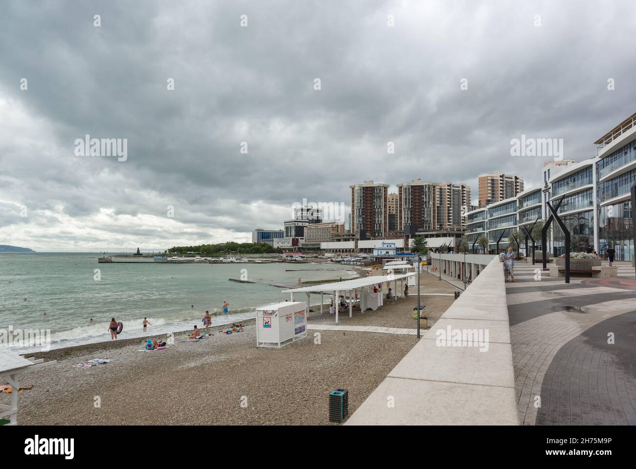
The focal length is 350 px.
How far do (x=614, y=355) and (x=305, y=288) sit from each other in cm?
1596

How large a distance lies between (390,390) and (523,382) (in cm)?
343

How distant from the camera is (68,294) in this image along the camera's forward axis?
50438 millimetres

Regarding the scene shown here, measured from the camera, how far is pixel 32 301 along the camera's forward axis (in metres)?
44.2

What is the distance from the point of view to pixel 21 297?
157 ft

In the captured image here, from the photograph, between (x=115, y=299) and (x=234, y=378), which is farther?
(x=115, y=299)

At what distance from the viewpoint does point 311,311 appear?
97.2ft

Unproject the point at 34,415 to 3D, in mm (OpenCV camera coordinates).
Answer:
(-9186, 5873, 11289)

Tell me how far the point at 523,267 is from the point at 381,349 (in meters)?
24.0

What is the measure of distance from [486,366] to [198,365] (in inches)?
544

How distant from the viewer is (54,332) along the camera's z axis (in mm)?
26875

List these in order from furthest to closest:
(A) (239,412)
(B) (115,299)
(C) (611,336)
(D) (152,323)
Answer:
1. (B) (115,299)
2. (D) (152,323)
3. (A) (239,412)
4. (C) (611,336)

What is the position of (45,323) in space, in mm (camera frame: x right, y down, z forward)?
(-24175, 7885, 30938)

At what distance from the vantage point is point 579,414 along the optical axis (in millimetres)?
4602

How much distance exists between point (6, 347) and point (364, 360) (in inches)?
908

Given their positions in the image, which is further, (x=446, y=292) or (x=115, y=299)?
(x=115, y=299)

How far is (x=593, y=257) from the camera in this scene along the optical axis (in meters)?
23.0

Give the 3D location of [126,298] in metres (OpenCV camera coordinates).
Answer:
(-25.57, 8.61, 46.62)

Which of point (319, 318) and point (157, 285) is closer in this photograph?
point (319, 318)

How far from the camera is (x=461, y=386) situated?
12.3 ft

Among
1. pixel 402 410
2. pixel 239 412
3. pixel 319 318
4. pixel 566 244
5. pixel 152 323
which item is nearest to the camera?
pixel 402 410

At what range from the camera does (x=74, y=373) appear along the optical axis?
1577 centimetres

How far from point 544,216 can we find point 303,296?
47.5 metres
